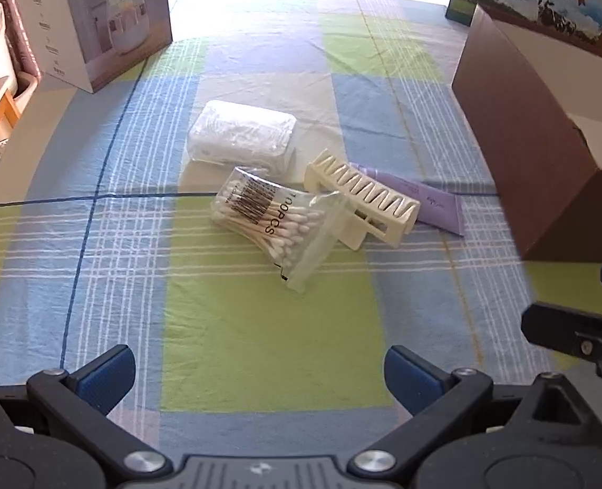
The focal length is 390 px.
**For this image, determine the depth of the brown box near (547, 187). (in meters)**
0.268

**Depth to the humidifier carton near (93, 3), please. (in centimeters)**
30.0

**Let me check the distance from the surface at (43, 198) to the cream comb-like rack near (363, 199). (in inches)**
10.7

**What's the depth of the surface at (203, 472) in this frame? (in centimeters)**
5.6

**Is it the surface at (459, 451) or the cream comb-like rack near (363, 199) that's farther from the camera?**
cream comb-like rack near (363, 199)

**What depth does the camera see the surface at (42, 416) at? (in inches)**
2.9

